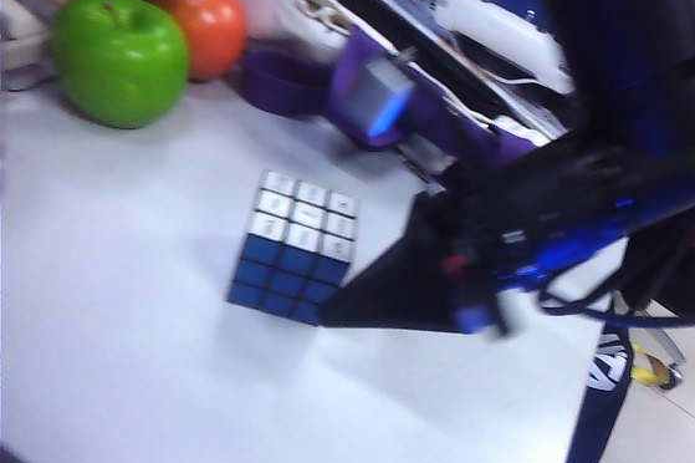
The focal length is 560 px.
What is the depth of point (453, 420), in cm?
33.0
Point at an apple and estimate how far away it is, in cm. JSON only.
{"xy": [119, 50], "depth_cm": 33.0}
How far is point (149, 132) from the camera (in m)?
0.381
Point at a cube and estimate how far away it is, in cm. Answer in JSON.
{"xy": [296, 250], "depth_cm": 28.9}
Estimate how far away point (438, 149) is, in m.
0.477
